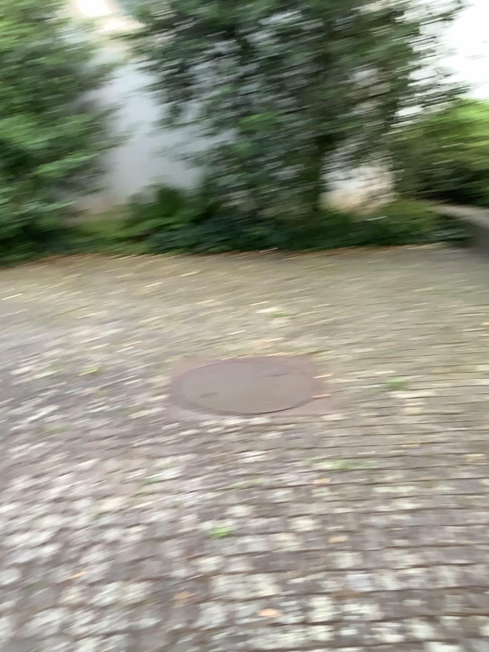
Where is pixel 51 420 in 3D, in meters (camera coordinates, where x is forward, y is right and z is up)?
(3.41, -0.99, -0.49)

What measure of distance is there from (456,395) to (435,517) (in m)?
1.15

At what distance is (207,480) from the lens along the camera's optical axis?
2.79 meters

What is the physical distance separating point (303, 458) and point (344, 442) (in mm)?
239

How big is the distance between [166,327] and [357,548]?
2845 millimetres

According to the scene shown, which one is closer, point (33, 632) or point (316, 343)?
point (33, 632)

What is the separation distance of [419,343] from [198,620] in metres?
2.77

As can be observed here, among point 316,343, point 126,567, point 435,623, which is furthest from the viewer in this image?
point 316,343

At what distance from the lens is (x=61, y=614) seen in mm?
2059

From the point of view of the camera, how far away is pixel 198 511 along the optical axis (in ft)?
8.43

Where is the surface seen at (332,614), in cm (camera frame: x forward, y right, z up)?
(203, 26, -87)

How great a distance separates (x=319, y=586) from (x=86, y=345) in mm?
2814

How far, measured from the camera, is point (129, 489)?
274 cm

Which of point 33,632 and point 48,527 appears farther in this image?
point 48,527

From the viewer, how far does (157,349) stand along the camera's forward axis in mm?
4430

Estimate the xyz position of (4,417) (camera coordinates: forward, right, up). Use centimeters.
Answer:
(346, -125, -48)

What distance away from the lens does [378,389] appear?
12.0 ft

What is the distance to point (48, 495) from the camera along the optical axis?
2.71 m

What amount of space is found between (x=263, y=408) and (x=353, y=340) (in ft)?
4.08

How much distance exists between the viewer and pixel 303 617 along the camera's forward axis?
2.02 meters

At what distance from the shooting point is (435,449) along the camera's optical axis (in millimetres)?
2960

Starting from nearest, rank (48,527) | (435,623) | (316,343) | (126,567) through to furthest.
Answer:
(435,623) → (126,567) → (48,527) → (316,343)
